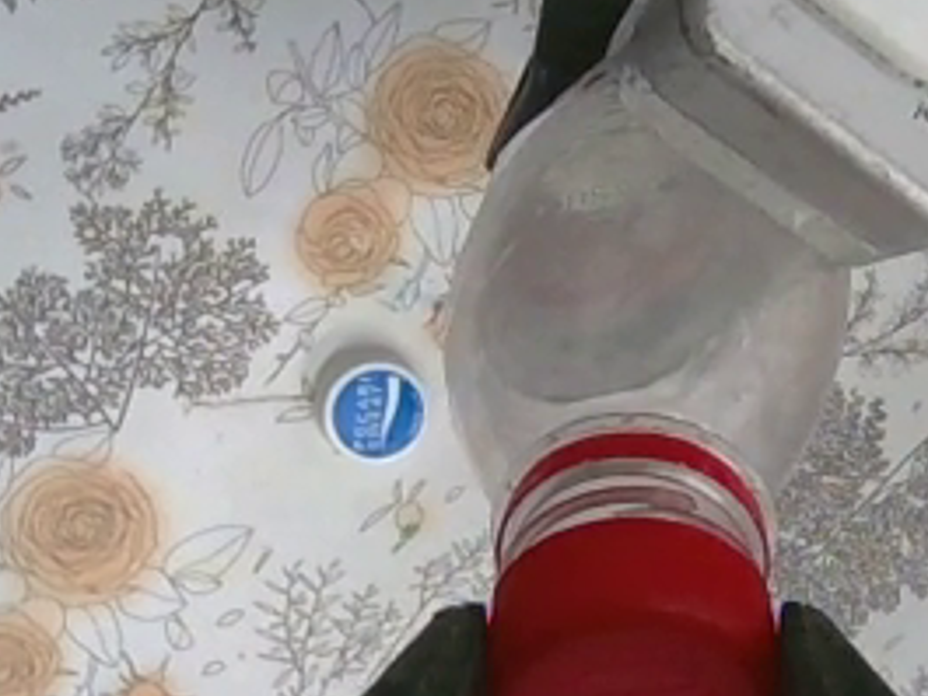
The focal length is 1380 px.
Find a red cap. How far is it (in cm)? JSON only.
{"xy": [635, 638], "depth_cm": 13.5}
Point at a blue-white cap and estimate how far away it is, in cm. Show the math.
Pixel: (372, 396)
Opposite edges: (320, 410), (425, 410)
Span in pixels = 425 − 320 = 105 px
Physical span ≈ 2.8 cm
Depth = focal length × physical span / span in pixels = 1380 × 2.8 / 105 = 36.8 cm
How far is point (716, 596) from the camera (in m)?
0.14
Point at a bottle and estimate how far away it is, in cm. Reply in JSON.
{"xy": [642, 344], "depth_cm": 17.5}
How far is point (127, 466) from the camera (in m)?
0.37
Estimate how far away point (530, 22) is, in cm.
37.5
